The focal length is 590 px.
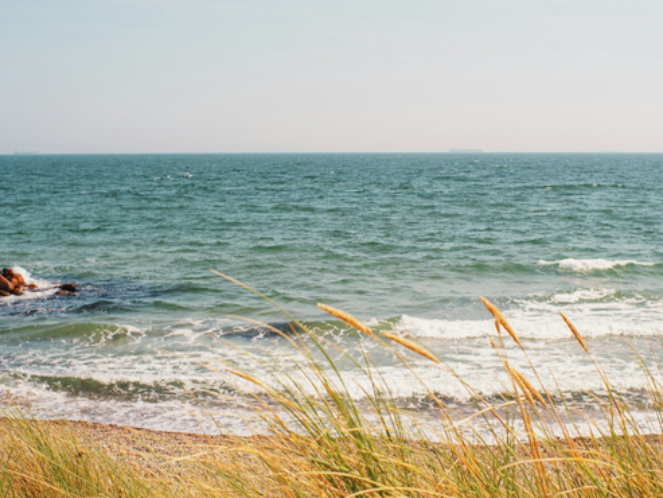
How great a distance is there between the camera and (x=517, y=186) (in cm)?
5487

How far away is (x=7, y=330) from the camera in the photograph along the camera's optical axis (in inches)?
498

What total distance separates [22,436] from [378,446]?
8.33 ft

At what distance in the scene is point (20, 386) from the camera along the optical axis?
936 centimetres

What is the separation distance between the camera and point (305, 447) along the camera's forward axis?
2.61m

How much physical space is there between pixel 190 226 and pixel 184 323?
54.1 feet

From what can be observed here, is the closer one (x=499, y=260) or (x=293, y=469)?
(x=293, y=469)

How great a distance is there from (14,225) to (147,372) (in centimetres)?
2341

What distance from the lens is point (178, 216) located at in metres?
33.2

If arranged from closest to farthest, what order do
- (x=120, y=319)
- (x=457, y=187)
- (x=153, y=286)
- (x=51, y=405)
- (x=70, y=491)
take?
(x=70, y=491)
(x=51, y=405)
(x=120, y=319)
(x=153, y=286)
(x=457, y=187)

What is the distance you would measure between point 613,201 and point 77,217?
33.7m

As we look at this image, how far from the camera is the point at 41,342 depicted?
11858 mm

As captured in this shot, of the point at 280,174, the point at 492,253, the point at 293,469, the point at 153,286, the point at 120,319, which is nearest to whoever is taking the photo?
the point at 293,469

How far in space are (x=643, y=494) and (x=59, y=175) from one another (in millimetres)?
85326

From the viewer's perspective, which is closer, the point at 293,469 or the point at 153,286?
the point at 293,469

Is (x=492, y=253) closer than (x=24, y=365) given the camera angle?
No

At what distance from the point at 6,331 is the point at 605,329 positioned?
11967 mm

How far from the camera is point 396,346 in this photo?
11.1 metres

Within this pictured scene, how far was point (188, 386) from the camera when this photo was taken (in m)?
9.14

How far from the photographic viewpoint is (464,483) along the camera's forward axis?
2.26 meters

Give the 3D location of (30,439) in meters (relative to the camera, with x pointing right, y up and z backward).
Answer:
(-1.79, -1.14, -3.78)

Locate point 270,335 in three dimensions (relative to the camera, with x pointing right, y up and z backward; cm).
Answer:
(-115, -169, -1175)

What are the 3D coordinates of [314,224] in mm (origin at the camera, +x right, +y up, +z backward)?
(-798, 1225, -29406)
